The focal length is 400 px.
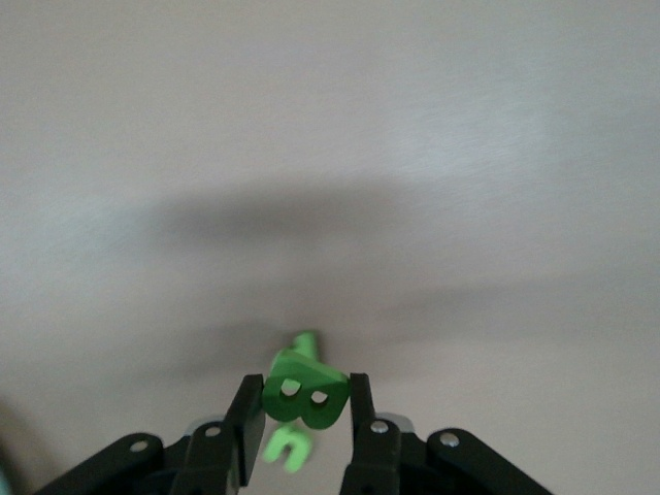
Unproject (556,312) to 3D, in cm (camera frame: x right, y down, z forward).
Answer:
(12.1, 3.4, 21.3)

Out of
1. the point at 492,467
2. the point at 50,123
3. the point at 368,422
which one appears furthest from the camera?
the point at 50,123

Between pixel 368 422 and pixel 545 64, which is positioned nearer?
pixel 368 422

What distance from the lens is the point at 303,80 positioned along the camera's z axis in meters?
0.206

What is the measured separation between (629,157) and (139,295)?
0.273 m

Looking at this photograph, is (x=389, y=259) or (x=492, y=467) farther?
(x=389, y=259)

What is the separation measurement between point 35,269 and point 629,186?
1.086 ft

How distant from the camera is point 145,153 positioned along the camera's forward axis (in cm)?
21.8

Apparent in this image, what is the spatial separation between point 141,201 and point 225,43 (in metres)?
0.096

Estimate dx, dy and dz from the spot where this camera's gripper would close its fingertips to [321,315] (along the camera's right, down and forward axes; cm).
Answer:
(0.5, -2.3, 6.0)

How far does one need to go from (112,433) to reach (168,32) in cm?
23.7

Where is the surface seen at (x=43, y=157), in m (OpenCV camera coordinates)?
(-0.163, -0.052, 0.223)

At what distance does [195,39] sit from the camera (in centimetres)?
20.7

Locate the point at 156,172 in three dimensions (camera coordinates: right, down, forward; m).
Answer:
(-0.097, -0.042, 0.219)

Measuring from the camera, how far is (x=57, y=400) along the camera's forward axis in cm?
24.5

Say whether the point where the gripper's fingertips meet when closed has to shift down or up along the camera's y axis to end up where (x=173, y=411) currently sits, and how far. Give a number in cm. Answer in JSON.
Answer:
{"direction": "down", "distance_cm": 3.9}

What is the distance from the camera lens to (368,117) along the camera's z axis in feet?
0.676

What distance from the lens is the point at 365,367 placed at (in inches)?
8.91

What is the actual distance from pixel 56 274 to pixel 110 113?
100 mm

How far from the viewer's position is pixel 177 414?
240 mm

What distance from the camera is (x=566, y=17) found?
0.192 metres

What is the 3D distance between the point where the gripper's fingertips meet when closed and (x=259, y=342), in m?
0.072

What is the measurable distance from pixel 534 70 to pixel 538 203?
0.066 meters

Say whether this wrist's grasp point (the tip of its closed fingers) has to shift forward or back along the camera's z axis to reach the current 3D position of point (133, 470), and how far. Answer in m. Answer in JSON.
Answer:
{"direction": "back", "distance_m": 0.064}

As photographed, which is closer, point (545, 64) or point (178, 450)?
point (178, 450)

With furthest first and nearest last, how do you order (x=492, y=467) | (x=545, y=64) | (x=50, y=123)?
(x=50, y=123)
(x=545, y=64)
(x=492, y=467)

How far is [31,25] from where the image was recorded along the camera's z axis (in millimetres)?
213
